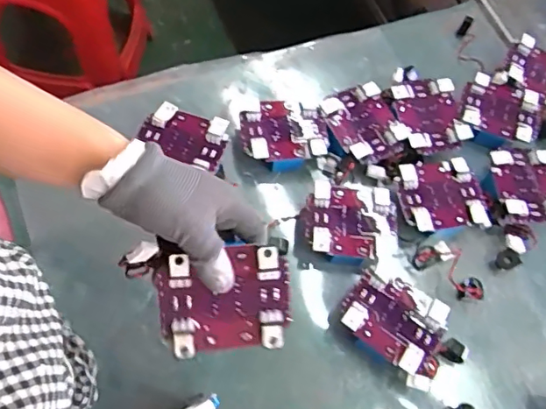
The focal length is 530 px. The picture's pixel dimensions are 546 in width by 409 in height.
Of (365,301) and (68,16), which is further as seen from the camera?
(68,16)

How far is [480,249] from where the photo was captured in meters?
0.618

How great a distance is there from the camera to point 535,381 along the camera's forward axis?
0.563m

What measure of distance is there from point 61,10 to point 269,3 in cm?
83.8

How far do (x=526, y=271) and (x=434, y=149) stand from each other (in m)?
0.177

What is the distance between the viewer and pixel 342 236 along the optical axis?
1.892 ft

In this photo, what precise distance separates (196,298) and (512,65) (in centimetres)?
53.1

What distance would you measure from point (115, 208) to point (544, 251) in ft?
1.645

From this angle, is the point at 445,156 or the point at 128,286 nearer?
the point at 128,286

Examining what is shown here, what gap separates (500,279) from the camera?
1.996 feet

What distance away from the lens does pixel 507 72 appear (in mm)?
681

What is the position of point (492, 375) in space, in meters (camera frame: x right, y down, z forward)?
(0.231, 0.180, 0.558)

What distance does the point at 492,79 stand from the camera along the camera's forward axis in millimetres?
679

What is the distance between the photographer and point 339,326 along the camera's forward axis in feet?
1.832

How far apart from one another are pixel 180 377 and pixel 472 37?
1.914 ft

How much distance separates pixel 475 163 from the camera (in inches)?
25.22

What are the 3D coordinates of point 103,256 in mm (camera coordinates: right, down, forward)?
(-176, 54, 553)

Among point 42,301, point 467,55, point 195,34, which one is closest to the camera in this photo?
point 42,301

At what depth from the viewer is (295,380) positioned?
0.540 meters

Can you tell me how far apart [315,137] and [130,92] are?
23.5 cm

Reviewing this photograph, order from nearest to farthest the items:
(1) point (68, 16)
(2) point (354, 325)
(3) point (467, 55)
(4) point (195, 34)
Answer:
(2) point (354, 325) → (3) point (467, 55) → (1) point (68, 16) → (4) point (195, 34)

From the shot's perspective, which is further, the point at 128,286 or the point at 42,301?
the point at 128,286

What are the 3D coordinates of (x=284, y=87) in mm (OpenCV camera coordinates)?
(14, -146, 659)
